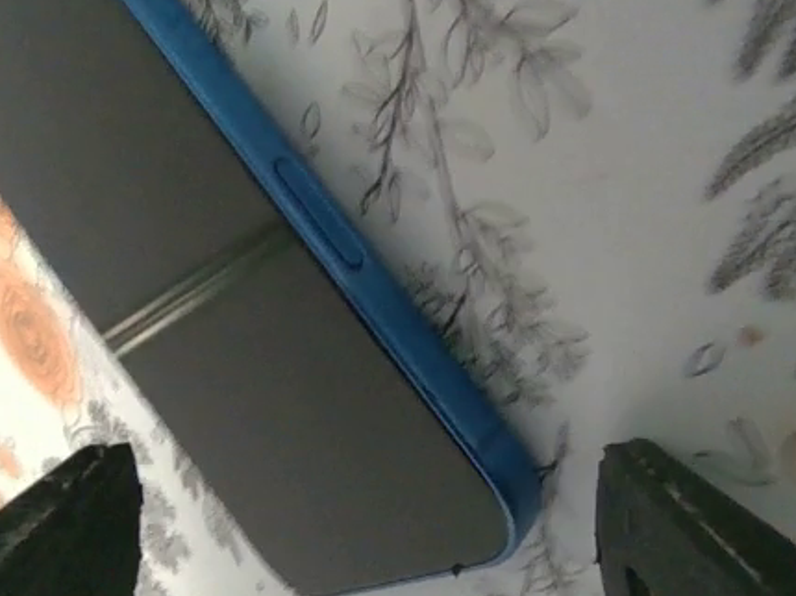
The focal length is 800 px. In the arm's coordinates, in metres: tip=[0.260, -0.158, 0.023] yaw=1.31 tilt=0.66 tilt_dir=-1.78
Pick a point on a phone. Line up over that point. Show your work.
Phone: at (354, 448)
Going straight down, the gripper lands at: (428, 426)
Error right in the picture ≈ -0.014 m
Error up in the picture ≈ -0.013 m
Picture right, in the arm's axes = (cos(yaw), sin(yaw)) = (cos(1.31), sin(1.31)) = (0.258, 0.966)
Picture up, in the arm's axes = (-sin(yaw), cos(yaw)) = (-0.966, 0.258)
Move = error right × picture right + error up × picture up = -0.014 × (0.258, 0.966) + (-0.013) × (-0.966, 0.258) = (0.009, -0.017) m
New position = tip + move = (0.260, -0.158) + (0.009, -0.017) = (0.269, -0.175) m
Length of the move = √(0.009² + (-0.017)²) = 0.019 m
Lined up before the move (within 0.02 m)? 0.019 < 0.02, so yes
